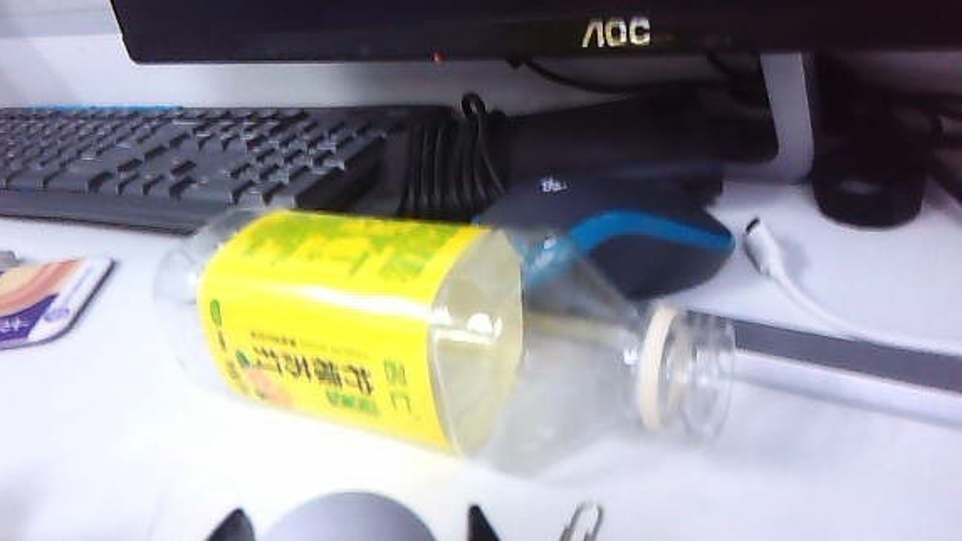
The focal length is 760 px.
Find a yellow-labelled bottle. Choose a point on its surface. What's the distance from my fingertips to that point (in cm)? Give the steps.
Where the fingertips would meet: pixel (363, 516), depth ≈ 9.6 cm
Yellow-labelled bottle: pixel (470, 340), depth ≈ 19.6 cm
Forward = object depth - fingertip depth = 19.6 - 9.6 = 10.0 cm
Right of the fingertips ≈ 1.8 cm
Down from the fingertips ≈ -0.6 cm
Straight-line distance = √(forward² + right² + down²) = √(10.0² + 1.8² + (-0.6)²) = 10.2 cm
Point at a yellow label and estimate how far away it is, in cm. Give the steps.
Pixel: (314, 301)
Edge pixels: (316, 413), (348, 218)
Span in the image = √((348 - 316)² + (413 - 218)²) = 198 px
Physical span ≈ 6.1 cm
Distance = focal length × physical span / span in the image = 760 × 6.1 / 198 = 23.4 cm
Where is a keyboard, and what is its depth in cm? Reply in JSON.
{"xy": [135, 167], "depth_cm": 42.7}
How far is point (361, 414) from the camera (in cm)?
22.4
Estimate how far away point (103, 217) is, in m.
0.405
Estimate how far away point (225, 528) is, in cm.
8.8
